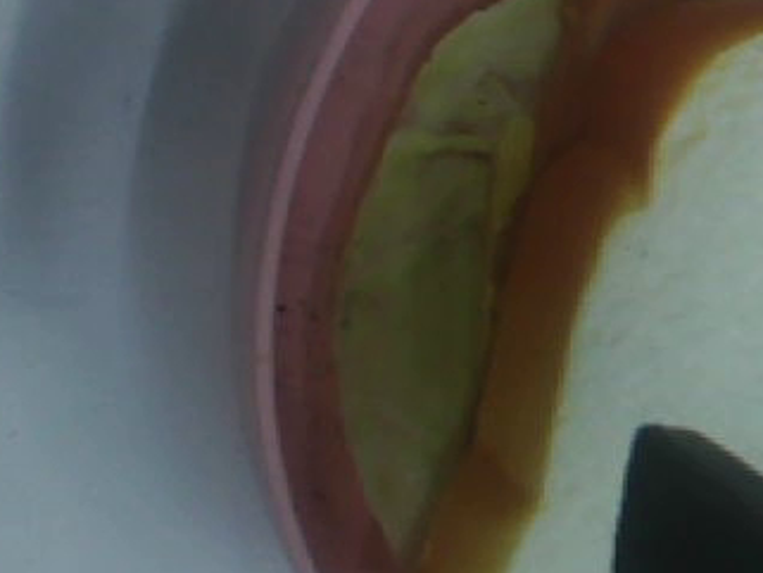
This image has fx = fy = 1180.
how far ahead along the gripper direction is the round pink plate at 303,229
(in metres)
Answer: Approx. 0.107 m
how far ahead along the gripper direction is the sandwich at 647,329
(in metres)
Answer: Approx. 0.083 m
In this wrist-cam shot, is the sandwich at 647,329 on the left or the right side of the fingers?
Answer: Right
